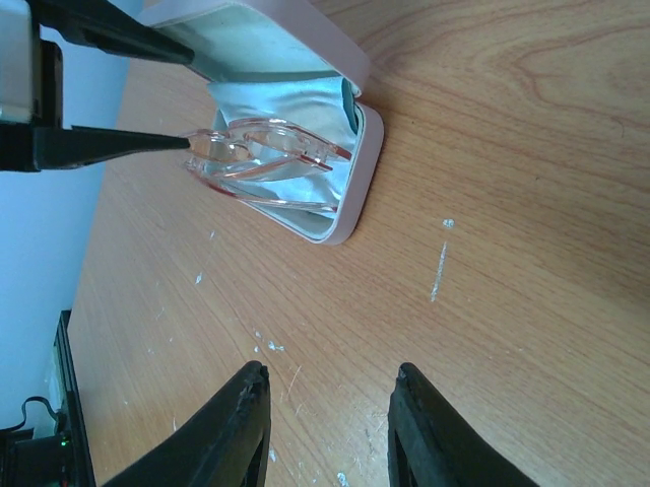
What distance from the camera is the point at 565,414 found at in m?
0.118

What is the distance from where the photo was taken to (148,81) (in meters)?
0.501

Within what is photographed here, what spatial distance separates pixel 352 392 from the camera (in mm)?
182

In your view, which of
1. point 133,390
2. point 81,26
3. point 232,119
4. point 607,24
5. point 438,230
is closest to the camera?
point 607,24

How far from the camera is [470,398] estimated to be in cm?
14.0

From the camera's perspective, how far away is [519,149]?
13.8cm

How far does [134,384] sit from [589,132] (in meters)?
0.435

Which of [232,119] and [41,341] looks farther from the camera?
[41,341]

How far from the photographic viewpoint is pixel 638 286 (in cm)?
10.8

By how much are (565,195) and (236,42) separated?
0.549 feet

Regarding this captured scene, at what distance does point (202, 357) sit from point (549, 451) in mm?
241

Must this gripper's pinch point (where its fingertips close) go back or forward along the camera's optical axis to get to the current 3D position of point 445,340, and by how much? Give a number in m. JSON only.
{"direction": "forward", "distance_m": 0.055}

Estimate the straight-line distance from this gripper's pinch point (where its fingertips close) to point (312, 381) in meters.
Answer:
0.115

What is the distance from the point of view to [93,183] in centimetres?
69.5

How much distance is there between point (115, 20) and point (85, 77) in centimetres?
53.4

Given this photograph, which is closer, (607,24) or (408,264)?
(607,24)

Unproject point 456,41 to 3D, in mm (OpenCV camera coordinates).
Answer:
(54, -83, 162)

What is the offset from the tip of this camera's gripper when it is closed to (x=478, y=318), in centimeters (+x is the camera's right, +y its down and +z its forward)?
(5.4, -0.5, 4.6)

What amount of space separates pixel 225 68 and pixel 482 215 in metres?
0.184

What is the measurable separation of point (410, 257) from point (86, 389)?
1.848ft

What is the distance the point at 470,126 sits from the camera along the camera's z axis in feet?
0.503

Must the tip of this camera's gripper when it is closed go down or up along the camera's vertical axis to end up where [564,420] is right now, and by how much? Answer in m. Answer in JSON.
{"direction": "down", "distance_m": 0.021}

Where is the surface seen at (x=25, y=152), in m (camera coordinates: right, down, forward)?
(-0.154, -0.046, 0.202)

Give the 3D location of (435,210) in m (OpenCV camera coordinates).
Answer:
(0.045, -0.013, 0.161)

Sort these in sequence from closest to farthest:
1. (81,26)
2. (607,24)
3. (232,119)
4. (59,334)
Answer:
(607,24) < (81,26) < (232,119) < (59,334)

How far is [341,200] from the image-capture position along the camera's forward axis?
181 millimetres

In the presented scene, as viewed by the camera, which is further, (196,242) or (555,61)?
(196,242)
